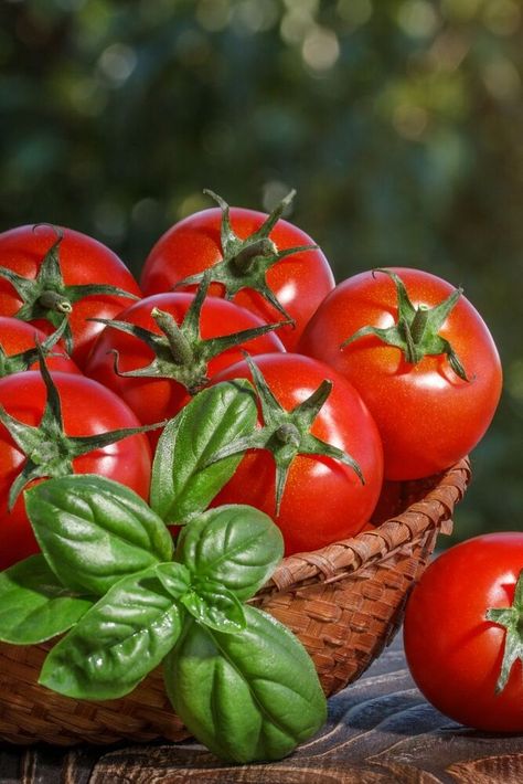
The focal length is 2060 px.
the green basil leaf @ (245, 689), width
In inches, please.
1.9 in

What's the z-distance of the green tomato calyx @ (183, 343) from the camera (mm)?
654 mm

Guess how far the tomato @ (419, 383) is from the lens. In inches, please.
26.7 in

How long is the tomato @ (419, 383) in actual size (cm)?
7.0 cm

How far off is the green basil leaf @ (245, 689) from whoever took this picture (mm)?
591 mm

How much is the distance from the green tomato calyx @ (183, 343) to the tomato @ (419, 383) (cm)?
8.1 cm

